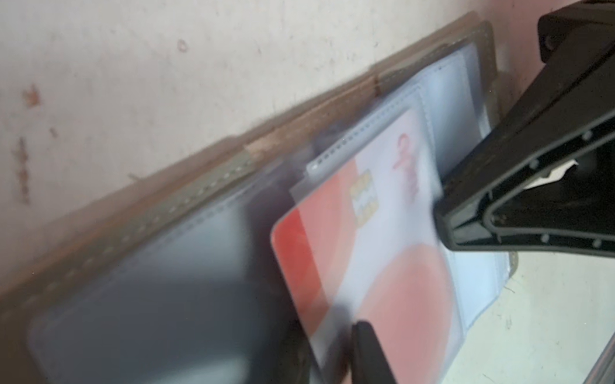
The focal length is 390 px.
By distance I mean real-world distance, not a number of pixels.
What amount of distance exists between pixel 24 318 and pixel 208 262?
3.1 centimetres

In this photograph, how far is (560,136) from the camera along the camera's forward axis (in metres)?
0.103

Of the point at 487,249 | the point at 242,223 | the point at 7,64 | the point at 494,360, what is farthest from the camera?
the point at 494,360

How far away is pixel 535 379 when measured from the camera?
22.9 cm

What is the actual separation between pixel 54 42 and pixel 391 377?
0.081 metres

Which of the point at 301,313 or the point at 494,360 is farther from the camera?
the point at 494,360

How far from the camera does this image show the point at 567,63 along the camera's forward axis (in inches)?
4.57

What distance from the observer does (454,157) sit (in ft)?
0.417

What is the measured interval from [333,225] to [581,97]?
0.260 ft

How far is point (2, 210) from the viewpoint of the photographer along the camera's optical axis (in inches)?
2.58

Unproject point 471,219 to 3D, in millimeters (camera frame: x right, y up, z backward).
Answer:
(50, -7, -120)

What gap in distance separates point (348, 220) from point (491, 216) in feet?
0.161

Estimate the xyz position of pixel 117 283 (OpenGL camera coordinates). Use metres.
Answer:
(-0.035, -0.015, -0.078)

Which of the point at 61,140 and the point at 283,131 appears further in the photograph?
the point at 283,131

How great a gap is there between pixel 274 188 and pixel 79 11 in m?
0.049

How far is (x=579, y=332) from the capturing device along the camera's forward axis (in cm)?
26.6

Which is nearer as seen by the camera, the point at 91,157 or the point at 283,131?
the point at 91,157

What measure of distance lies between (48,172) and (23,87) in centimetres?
1.3

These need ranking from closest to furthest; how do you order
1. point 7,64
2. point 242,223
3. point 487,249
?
point 7,64
point 242,223
point 487,249

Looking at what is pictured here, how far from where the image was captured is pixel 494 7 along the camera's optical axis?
0.135 metres

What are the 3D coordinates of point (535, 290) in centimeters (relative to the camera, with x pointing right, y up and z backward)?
(12.0, -4.7, -21.0)

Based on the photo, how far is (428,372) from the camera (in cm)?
13.6

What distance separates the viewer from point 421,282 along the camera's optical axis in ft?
0.404
